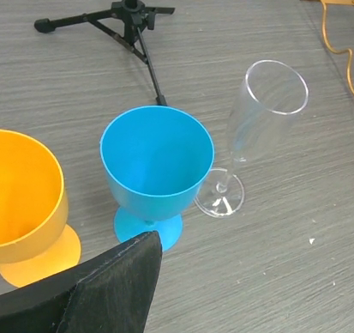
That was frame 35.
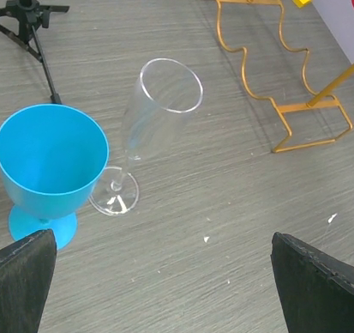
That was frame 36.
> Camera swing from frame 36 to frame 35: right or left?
left
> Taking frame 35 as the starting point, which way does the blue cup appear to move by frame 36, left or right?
left
